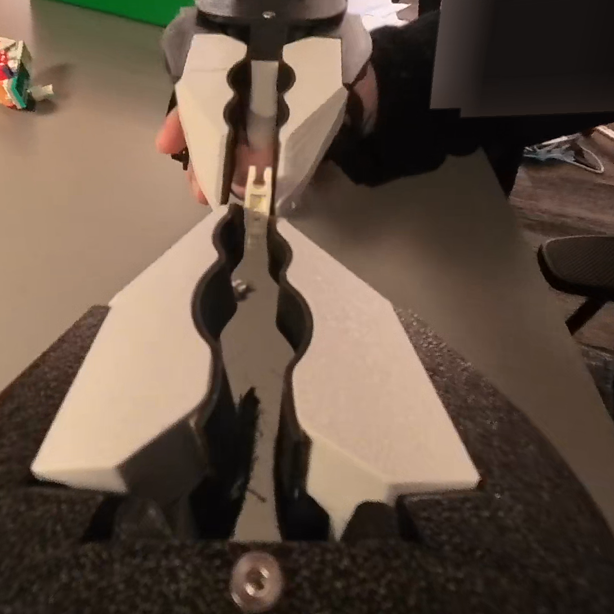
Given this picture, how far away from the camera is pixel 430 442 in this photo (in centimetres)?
7.4

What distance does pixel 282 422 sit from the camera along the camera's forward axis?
0.202 m

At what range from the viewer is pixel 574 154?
220.4cm

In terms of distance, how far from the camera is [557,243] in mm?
508

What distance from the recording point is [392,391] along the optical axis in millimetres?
81

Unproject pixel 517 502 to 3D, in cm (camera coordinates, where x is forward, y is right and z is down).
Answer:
(6.8, 2.8, 2.6)

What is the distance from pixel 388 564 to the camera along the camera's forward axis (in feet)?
0.182

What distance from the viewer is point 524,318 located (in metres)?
0.283

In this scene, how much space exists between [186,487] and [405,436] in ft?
0.115

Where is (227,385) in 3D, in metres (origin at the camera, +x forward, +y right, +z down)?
(0.209, -0.038, 0.035)

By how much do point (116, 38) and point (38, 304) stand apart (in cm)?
36.0

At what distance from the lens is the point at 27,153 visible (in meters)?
0.288

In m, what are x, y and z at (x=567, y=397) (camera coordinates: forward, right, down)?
(0.252, 0.128, 0.043)

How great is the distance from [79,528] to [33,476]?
11 mm

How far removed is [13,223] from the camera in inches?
9.67

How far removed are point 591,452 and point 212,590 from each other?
0.761 ft
